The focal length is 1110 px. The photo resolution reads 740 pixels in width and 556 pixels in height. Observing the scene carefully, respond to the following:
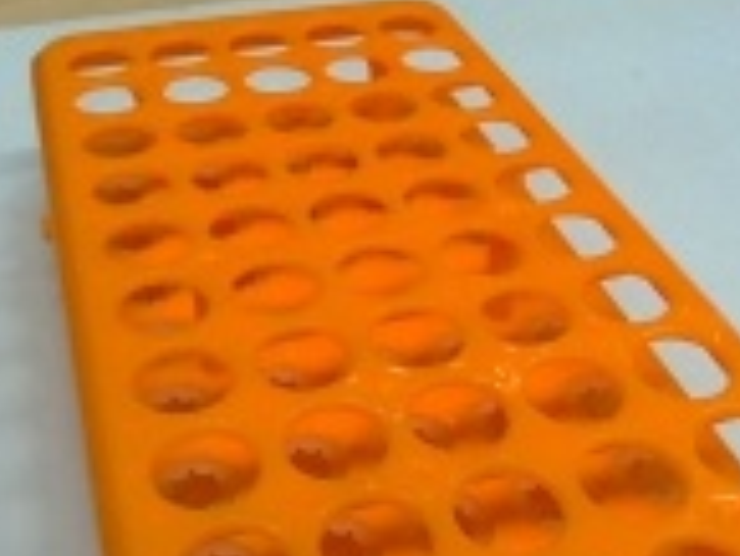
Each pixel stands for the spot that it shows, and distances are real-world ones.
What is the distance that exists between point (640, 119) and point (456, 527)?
0.788ft

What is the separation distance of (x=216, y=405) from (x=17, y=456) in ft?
0.25

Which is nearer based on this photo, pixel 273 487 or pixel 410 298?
pixel 273 487

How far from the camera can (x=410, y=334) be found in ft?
0.73

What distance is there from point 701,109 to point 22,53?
25.1 centimetres

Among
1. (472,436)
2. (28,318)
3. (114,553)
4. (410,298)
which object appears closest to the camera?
(114,553)

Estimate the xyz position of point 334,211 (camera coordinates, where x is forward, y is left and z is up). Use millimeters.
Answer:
(255, 8, 16)

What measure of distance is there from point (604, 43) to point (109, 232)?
0.26 m

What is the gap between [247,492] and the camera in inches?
7.32

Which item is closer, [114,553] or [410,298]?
[114,553]

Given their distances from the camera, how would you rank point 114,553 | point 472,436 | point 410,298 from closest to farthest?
point 114,553 → point 472,436 → point 410,298

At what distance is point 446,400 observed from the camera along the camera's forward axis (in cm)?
20.6

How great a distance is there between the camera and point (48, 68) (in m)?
0.30

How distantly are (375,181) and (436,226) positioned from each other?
0.02 m

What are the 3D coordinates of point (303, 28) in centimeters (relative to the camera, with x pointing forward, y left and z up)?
(33.0, 2.0, 7.5)

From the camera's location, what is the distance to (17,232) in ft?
1.06

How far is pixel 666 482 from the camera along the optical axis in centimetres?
19.1

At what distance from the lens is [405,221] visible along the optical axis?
0.25m

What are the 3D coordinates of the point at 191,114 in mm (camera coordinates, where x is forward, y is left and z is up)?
(285, 46, 42)

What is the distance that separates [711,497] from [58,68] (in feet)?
0.68

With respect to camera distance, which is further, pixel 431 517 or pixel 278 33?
pixel 278 33

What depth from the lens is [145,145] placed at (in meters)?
0.28

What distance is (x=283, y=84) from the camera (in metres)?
0.31
